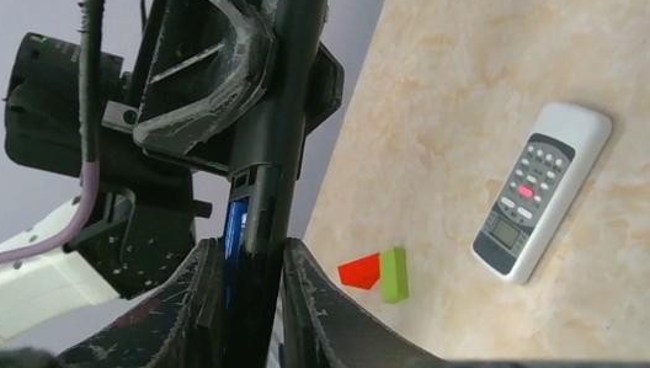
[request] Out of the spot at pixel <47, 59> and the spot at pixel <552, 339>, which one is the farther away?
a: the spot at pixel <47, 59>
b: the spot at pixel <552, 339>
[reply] b
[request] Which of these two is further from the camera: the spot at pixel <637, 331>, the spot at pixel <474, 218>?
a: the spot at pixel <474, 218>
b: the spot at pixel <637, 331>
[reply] a
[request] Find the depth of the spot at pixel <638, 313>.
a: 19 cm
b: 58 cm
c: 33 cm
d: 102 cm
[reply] c
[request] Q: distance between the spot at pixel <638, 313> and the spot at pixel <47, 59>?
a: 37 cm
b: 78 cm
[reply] a
